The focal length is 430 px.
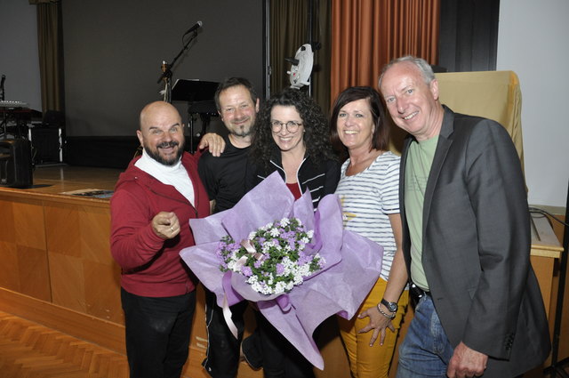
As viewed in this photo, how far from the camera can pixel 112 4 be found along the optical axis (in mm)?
7246

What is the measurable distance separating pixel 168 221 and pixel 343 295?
2.08 feet

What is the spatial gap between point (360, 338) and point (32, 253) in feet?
9.45

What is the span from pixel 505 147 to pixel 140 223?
1290mm

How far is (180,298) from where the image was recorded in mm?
1913

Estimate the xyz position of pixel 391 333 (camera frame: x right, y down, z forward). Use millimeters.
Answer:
(409, 553, 1630)

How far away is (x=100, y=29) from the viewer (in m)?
7.50

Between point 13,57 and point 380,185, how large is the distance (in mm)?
9106

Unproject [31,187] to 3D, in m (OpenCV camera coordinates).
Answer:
(-2.14, -0.02, 3.62)

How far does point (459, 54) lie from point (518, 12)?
467mm

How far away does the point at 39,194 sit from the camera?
325cm

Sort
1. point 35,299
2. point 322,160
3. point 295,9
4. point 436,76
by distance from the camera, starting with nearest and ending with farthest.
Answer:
point 322,160, point 436,76, point 35,299, point 295,9

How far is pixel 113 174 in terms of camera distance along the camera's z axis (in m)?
6.25

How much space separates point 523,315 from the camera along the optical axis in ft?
4.08

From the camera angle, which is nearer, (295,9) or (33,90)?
(295,9)

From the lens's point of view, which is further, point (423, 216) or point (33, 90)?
point (33, 90)

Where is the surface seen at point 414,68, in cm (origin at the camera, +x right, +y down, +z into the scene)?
(41, -38, 134)

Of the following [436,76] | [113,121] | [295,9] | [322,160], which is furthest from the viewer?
[113,121]

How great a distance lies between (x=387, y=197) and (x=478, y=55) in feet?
6.80

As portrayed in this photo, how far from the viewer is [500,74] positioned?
212cm

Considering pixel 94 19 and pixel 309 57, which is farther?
pixel 94 19

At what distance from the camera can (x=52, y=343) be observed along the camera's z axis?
10.3 ft

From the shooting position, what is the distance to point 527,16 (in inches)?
110
